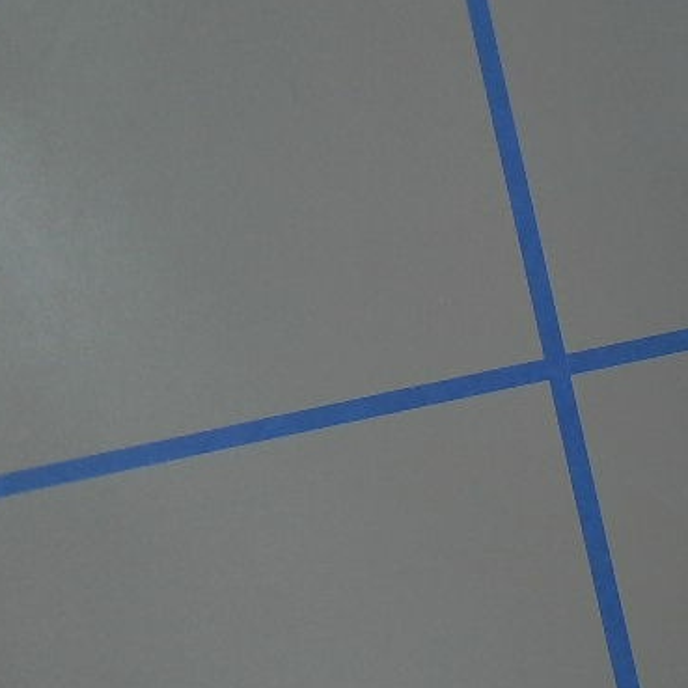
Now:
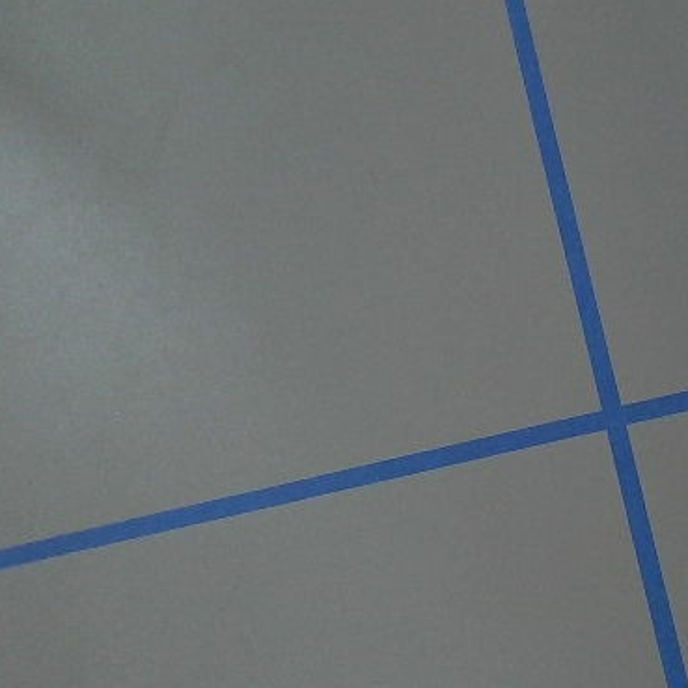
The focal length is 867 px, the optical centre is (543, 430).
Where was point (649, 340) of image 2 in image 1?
[597, 283]
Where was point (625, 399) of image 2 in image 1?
[569, 347]
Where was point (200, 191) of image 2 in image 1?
[93, 101]
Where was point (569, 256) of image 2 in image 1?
[511, 188]
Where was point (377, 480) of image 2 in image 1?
[295, 431]
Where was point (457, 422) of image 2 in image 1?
[385, 369]
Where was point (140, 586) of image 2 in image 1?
[25, 546]
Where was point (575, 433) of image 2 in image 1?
[514, 383]
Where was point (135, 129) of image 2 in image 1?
[17, 27]
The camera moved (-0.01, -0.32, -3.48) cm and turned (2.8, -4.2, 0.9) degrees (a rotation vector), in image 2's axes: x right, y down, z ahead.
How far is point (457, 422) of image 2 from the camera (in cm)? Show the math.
Same point in image 1: (385, 369)
Lens distortion: small
Without the rotation = (385, 369) rotated by (-2.8, 4.2, -0.9) degrees = (450, 414)
Disparity in y = 414 − 422 = -8 px, too small to triangulate
Depth by eye ≈ 43.8 cm
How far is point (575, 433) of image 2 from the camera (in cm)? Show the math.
Same point in image 1: (514, 383)
Lens distortion: small
Without the rotation = (514, 383) rotated by (-2.8, 4.2, -0.9) degrees = (577, 425)
Disparity in y = 425 − 433 = -8 px, too small to triangulate
Depth by eye ≈ 43.4 cm
